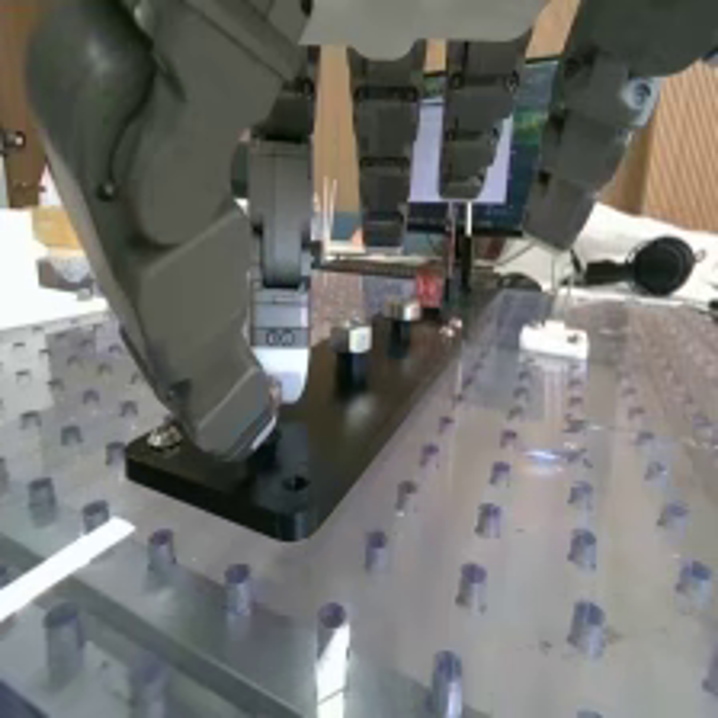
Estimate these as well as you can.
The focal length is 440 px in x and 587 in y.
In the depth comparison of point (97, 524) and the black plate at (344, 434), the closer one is point (97, 524).
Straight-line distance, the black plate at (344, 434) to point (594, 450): 0.092 meters.
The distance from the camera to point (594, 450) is 0.160 meters.
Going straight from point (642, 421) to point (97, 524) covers 0.201 meters.
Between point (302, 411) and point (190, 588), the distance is 0.074 meters.
